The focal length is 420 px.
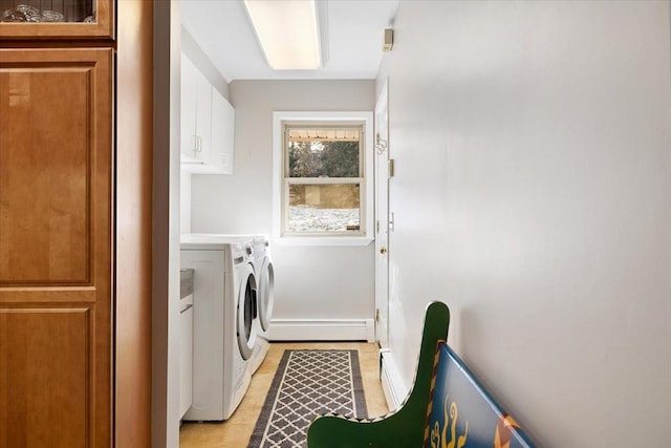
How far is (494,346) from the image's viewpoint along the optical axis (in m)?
0.92

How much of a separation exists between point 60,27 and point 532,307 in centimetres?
149

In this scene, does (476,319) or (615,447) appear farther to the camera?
(476,319)

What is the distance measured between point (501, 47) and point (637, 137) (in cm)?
50

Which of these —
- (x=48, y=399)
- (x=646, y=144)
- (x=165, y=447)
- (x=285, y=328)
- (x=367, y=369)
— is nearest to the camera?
(x=646, y=144)

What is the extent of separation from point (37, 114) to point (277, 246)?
2635 millimetres

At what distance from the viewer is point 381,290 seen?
3.58 metres

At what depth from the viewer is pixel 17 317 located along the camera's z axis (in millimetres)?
1264

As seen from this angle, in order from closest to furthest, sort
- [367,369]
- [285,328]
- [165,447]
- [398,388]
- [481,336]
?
[481,336] → [165,447] → [398,388] → [367,369] → [285,328]

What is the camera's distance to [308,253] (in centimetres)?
385

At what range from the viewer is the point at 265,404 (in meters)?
2.59

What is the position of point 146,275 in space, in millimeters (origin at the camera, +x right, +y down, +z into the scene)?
(-661, 179, 1474)

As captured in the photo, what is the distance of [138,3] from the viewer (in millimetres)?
1415

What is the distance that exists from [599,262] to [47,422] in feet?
4.94

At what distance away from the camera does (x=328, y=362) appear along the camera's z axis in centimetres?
333

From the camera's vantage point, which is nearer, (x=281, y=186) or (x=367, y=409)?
(x=367, y=409)

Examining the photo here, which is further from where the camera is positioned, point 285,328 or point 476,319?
point 285,328

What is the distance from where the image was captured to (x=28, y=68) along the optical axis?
1.27m

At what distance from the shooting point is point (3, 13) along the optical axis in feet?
4.48

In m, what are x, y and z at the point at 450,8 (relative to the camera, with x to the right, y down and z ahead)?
(0.36, -0.68, 1.33)

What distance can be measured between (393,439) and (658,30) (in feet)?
3.54

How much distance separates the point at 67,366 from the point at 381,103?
276 centimetres

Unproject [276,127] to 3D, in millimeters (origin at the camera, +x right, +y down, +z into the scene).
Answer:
(-541, -880, 3854)
